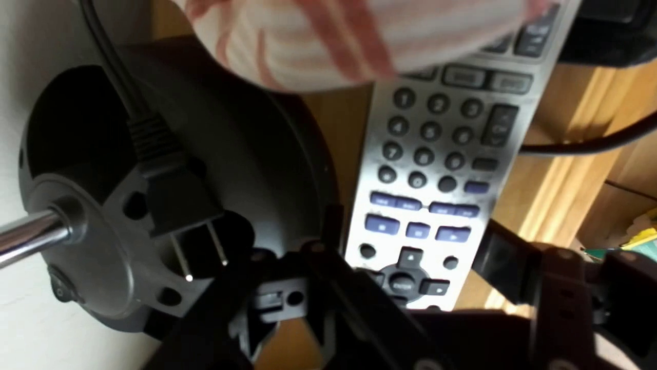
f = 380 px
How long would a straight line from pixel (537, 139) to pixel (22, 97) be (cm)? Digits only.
26.6
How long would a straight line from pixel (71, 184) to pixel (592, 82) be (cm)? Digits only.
21.4
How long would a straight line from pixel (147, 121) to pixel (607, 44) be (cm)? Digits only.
16.0
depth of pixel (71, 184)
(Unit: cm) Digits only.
16.4
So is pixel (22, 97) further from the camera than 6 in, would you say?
Yes
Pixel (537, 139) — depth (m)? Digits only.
0.154
